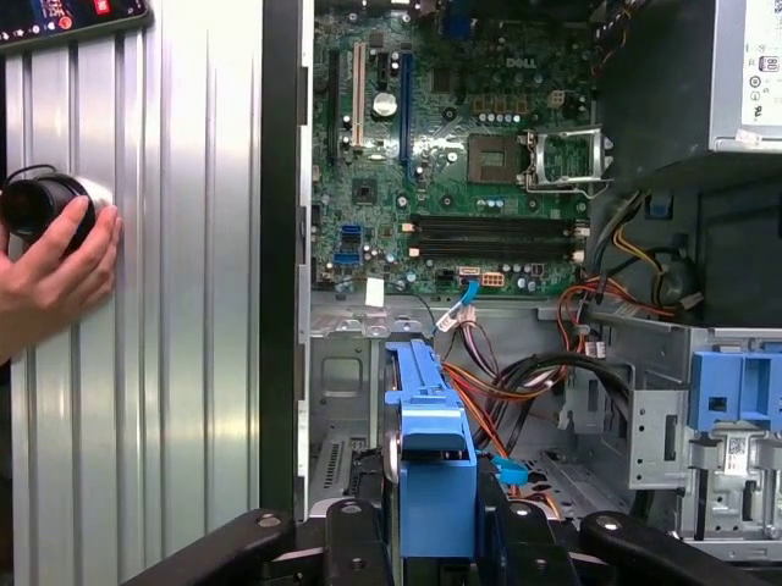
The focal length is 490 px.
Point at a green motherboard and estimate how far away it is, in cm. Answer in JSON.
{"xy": [422, 204], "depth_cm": 42.3}
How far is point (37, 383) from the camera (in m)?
0.432
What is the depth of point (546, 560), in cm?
8.9
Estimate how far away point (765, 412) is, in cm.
28.1
